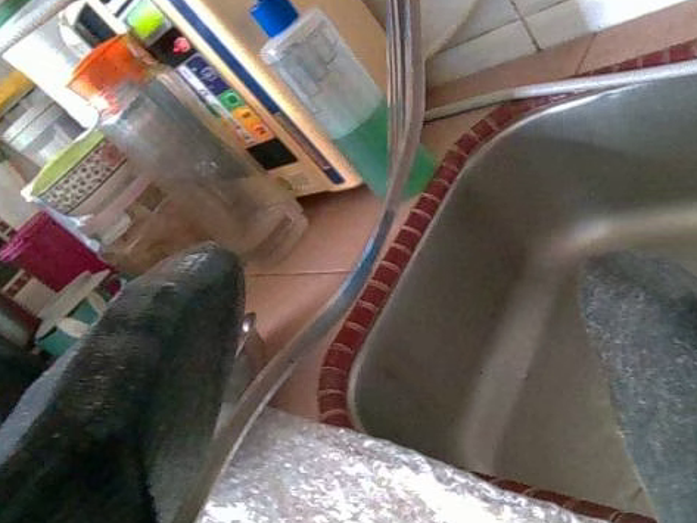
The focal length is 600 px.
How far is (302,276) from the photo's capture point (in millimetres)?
531

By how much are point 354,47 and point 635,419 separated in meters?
0.497

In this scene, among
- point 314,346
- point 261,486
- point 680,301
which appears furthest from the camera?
point 314,346

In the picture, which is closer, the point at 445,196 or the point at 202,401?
the point at 202,401

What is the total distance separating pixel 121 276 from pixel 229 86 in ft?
0.790

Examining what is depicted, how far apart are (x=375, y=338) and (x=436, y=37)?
314 mm

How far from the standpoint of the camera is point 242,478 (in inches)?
14.26

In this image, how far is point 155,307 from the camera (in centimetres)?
7.5

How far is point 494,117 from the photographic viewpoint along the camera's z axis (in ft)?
1.653

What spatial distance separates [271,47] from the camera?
1.423ft

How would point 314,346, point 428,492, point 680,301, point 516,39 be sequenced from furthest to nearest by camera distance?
point 516,39, point 314,346, point 428,492, point 680,301

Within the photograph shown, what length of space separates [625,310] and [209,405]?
0.061m

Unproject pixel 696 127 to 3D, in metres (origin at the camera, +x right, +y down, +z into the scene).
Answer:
(0.247, -0.095, 0.409)

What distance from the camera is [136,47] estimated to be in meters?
0.508

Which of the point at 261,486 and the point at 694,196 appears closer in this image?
the point at 261,486

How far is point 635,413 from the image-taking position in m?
0.083

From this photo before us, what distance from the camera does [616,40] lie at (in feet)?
1.484

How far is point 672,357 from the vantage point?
0.242 feet

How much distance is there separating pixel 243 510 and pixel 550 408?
0.247 m

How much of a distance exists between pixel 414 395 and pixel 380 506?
0.173m

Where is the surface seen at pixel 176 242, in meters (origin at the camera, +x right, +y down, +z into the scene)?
(-0.169, -0.019, 0.584)

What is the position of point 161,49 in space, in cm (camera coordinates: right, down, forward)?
(-16.3, -18.5, 51.0)

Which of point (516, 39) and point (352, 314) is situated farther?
point (516, 39)
